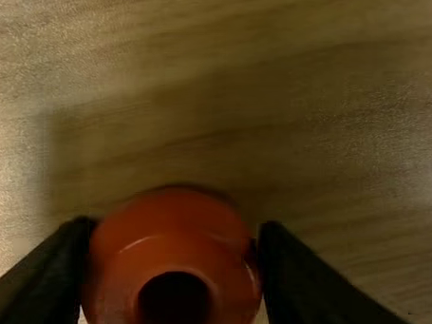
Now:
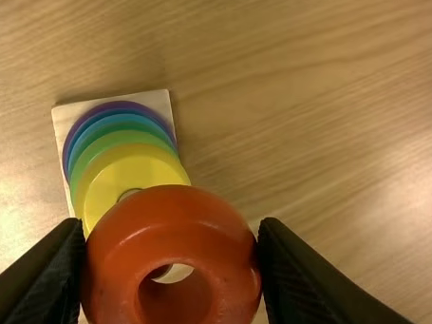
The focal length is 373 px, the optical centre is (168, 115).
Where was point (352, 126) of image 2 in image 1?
out of view
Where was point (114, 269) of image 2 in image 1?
moved
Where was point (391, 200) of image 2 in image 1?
out of view
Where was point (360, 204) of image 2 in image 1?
out of view
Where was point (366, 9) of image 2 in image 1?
out of view
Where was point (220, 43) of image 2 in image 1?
out of view
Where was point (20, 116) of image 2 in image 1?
out of view
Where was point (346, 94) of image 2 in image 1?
out of view
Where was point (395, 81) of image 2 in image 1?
out of view
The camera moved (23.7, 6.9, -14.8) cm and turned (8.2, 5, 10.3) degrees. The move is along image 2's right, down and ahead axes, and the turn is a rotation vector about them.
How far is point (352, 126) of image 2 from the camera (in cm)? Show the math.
In image 1: out of view, so can't triangulate
Depth by eye: about 32.4 cm
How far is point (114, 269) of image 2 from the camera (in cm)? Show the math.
In image 1: it moved, so can't triangulate
Depth by eye: about 7.8 cm
